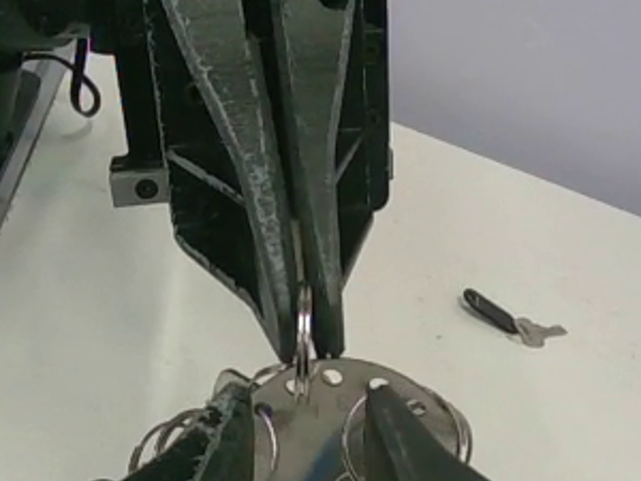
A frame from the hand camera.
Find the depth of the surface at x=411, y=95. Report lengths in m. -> 0.815 m
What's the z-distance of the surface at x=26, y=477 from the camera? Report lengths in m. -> 0.334 m
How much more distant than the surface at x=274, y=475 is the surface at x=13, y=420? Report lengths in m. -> 0.195 m
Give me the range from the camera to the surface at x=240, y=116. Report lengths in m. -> 0.174 m
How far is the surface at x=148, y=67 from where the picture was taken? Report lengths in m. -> 0.225 m
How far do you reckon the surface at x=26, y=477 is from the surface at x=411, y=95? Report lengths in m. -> 0.575 m
